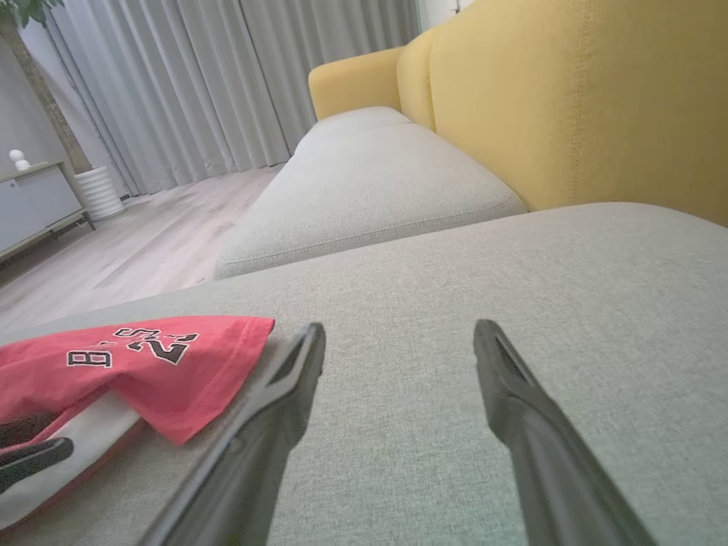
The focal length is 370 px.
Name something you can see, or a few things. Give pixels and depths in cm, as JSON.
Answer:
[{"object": "garment", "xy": [158, 364], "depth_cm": 22.2}]

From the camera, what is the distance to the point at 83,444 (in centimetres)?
20.2

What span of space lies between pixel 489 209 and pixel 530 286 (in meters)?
0.347

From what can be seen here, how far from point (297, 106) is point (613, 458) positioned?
12.555 ft

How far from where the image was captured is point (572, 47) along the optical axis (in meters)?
0.488

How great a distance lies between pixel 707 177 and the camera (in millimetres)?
522

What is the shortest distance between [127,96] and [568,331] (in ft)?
13.806

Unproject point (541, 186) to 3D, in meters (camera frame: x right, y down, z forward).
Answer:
(0.295, -0.143, 0.609)

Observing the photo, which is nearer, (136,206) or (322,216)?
(322,216)

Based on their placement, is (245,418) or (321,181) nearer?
(245,418)

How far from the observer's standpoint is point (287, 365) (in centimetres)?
9.4

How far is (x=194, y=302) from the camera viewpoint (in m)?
0.404

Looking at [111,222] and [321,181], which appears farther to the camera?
[111,222]

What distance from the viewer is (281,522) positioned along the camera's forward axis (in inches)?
6.63

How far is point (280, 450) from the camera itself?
2.97 inches

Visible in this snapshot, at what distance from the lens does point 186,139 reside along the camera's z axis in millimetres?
3668

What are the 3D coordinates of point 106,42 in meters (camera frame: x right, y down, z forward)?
(-2.112, -1.892, 3.300)

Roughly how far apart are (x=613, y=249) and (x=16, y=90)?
3887mm
